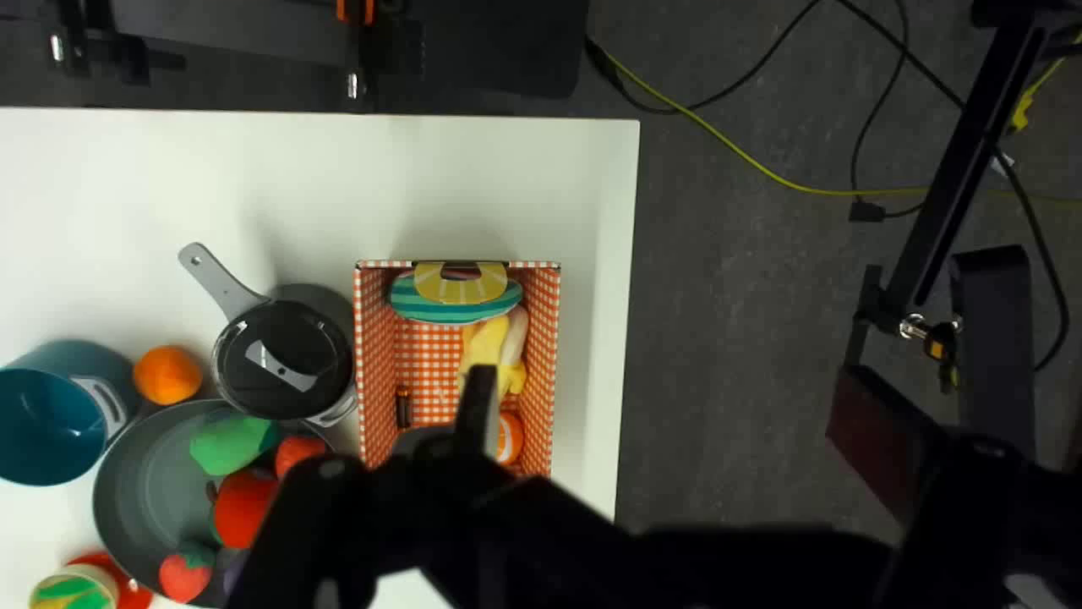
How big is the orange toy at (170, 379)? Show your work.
Actual span ~ 5.5 cm
Opposite edges: (145, 354), (188, 397)
Span in pixels = sqrt((188 - 145)**2 + (397 - 354)**2) = 61 px
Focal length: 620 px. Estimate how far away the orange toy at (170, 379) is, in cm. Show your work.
Depth = focal length * actual span / span in pixels = 620 * 5.5 / 61 = 55.9 cm
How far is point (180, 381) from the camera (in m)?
0.585
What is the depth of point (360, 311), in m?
0.534
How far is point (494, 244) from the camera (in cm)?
64.1
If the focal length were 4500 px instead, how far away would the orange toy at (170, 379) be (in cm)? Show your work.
Depth = focal length * actual span / span in pixels = 4500 * 5.5 / 61 = 405.7 cm
